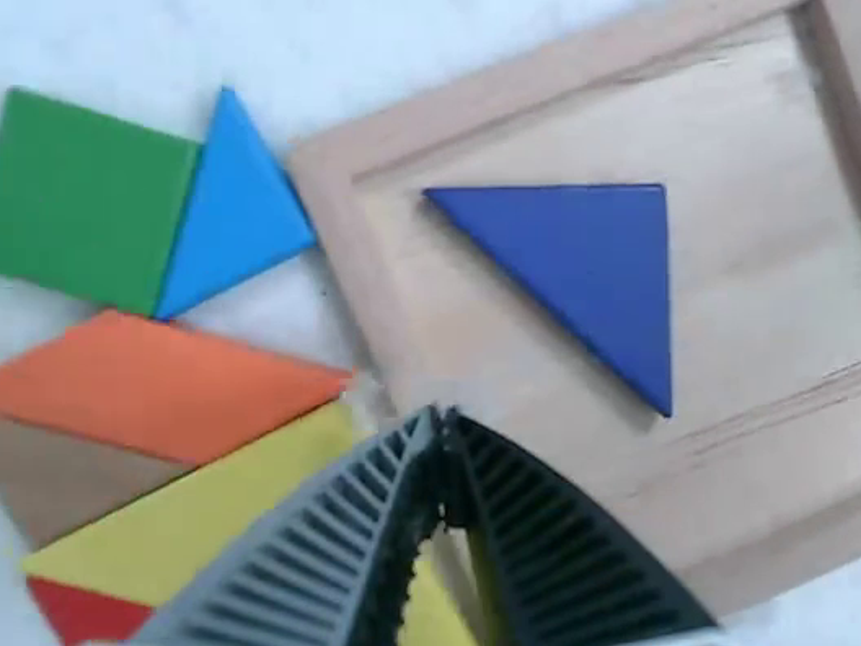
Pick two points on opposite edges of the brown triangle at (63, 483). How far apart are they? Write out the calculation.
Physical size ~ 2.3 cm
Opposite edges: (47, 544), (76, 437)
Size in pixels = sqrt((76 - 47)**2 + (544 - 437)**2) = 111 px
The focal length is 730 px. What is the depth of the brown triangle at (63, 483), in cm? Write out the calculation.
Depth = focal length * physical size / size in pixels = 730 * 2.3 / 111 = 15.1 cm
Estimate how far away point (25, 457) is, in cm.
14.2
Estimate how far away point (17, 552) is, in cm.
14.7
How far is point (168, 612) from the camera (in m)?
0.08
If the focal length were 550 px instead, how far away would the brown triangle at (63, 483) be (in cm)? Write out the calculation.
Depth = focal length * physical size / size in pixels = 550 * 2.3 / 111 = 11.4 cm
